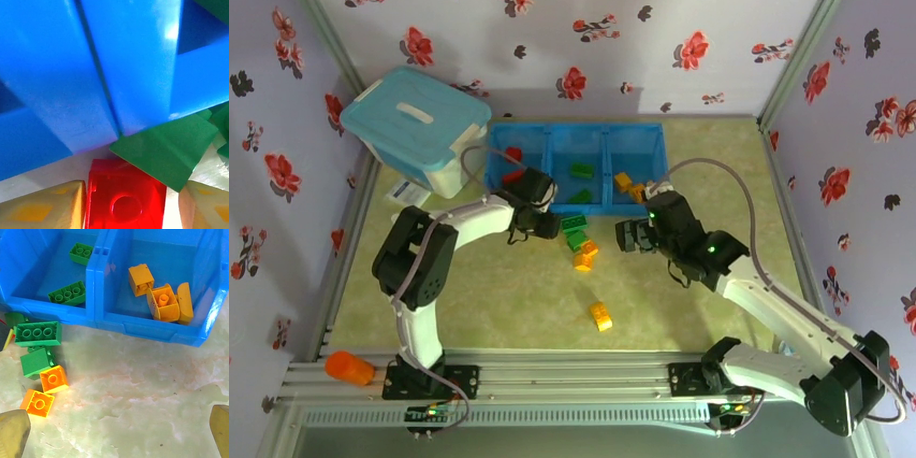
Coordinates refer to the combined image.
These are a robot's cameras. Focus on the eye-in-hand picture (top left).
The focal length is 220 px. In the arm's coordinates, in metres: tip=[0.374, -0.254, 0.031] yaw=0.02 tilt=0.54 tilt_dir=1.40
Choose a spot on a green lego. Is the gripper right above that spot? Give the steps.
Green lego: at (166, 150)
Spot straight below the gripper: (132, 177)
Offset right in the picture ~ 0.010 m
Offset up in the picture ~ 0.014 m
Picture right, in the arm's axes = (cos(yaw), sin(yaw)) = (cos(0.02), sin(0.02)) = (1.000, 0.020)
Picture up, in the arm's axes = (-sin(yaw), cos(yaw)) = (-0.020, 1.000)
Move = offset right * picture right + offset up * picture up = 0.010 * (1.000, 0.020) + 0.014 * (-0.020, 1.000) = (0.010, 0.014) m
Target = tip + move = (0.374, -0.254) + (0.010, 0.014) = (0.384, -0.240) m
Distance to move = sqrt(0.010**2 + 0.014**2) = 0.017 m
Lined up (within 0.02 m)? 0.017 < 0.02, so yes
